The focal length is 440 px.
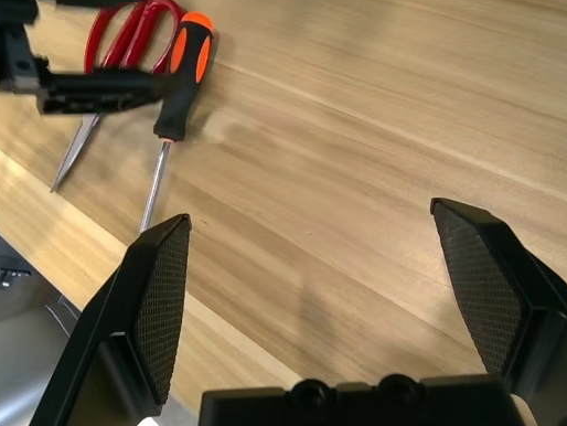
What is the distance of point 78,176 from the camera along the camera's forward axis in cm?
31.2

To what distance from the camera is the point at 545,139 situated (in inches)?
8.23

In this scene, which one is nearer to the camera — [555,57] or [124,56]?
[555,57]

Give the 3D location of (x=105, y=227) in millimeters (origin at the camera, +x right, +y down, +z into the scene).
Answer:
(-120, 10, 294)

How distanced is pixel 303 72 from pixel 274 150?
0.05 meters

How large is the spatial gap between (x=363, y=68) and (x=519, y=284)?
0.639ft

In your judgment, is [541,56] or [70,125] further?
[70,125]

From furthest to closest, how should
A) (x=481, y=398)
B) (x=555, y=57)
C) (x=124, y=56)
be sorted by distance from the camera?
(x=124, y=56)
(x=555, y=57)
(x=481, y=398)

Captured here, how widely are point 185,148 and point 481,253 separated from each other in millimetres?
222

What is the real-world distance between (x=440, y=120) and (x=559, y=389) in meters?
0.17

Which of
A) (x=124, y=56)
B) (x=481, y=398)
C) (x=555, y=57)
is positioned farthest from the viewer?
(x=124, y=56)

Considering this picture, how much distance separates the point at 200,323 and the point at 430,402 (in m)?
0.21

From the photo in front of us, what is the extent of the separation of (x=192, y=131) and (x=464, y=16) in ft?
0.58

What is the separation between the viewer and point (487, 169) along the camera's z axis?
216mm

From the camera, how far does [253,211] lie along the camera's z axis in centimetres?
25.7

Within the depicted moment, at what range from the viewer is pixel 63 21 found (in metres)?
0.36

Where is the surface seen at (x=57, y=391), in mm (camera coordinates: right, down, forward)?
(-36, 29, 71)

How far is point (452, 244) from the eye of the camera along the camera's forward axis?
4.52 inches

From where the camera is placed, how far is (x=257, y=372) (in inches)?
9.32

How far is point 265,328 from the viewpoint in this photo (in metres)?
0.24

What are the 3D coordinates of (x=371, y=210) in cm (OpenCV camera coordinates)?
(4.7, -0.2, 23.2)

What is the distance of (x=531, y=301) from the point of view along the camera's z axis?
7.9 centimetres

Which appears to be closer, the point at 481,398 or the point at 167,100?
the point at 481,398
